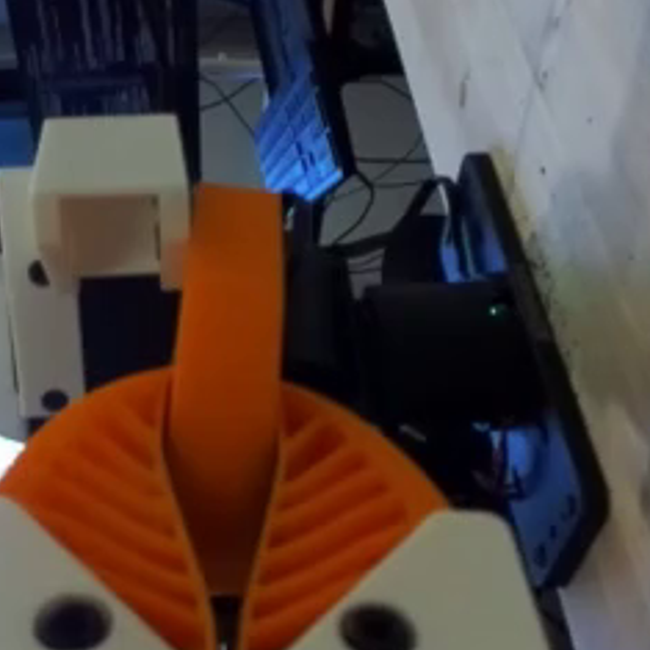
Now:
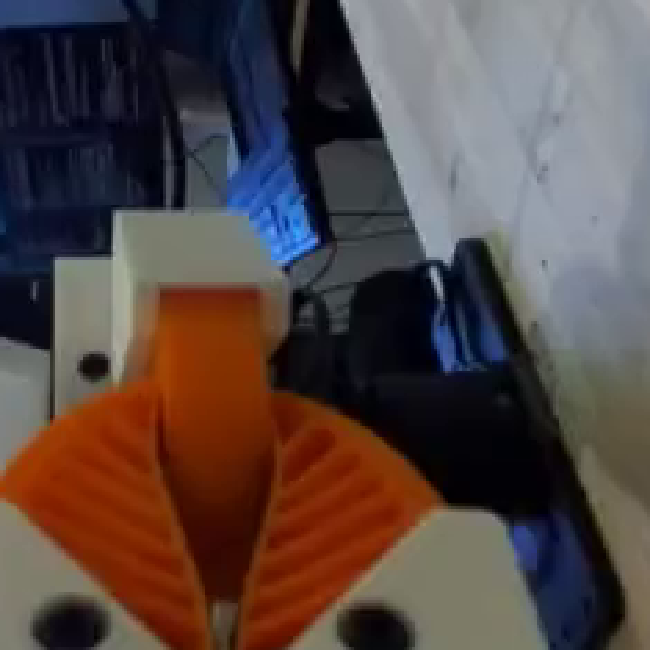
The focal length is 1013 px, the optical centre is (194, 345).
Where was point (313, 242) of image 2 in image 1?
[337, 176]
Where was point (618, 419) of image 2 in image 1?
[606, 322]
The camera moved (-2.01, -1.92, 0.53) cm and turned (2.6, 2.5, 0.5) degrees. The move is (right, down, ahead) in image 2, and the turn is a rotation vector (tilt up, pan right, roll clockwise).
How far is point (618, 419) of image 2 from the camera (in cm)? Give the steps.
In image 1: (606, 322)
Lens distortion: small
Without the rotation = (606, 322) rotated by (-2.6, -2.5, -0.5) degrees = (555, 365)
Disparity in x = 555 - 618 = -63 px
Pixels from centre = 555 - 194 = 361 px
Depth = (focal length * move right - pixels from centre * move ahead) / disparity = (1013 * (-2.01) - 361 * 0.53) / (-63) = (-2036.13 - 191.33) / (-63) = -2227.46 / (-63) = 35.4 cm
